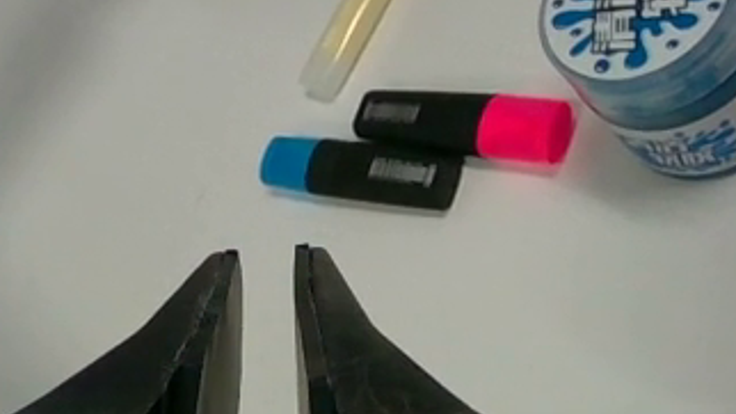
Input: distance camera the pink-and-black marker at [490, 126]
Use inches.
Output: The camera is 14.0 inches from the pink-and-black marker at [490, 126].
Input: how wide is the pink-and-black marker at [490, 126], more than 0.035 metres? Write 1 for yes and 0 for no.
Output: 0
